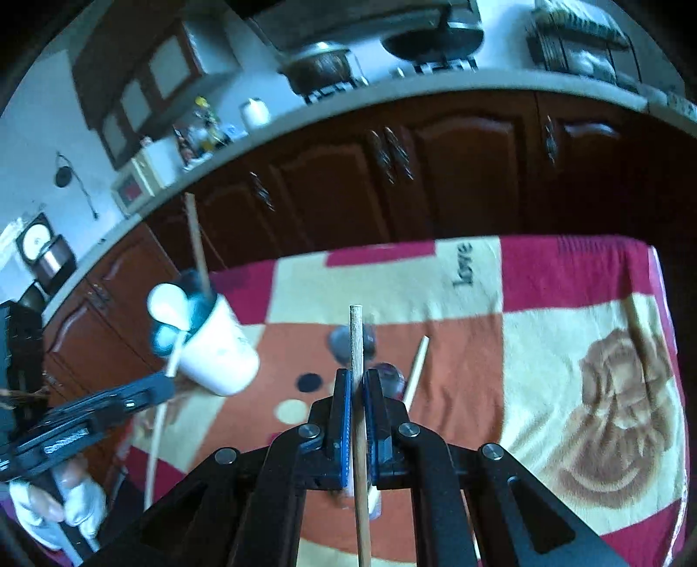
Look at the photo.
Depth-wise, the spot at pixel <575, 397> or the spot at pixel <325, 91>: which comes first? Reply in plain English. The spot at pixel <575, 397> is closer to the camera.
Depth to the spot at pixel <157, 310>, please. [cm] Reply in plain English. I'd say 30.1 cm.
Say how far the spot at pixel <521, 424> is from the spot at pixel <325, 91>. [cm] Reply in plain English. I get 101.6 cm.
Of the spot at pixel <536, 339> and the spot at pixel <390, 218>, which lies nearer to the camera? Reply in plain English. The spot at pixel <536, 339> is nearer the lens.
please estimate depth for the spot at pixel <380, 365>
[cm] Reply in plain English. Its depth is about 27.6 cm.
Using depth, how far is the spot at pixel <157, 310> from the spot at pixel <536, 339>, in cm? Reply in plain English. That's roughly 47.3 cm.
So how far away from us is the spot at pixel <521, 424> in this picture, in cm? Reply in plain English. I'd estimate 19.2 cm.
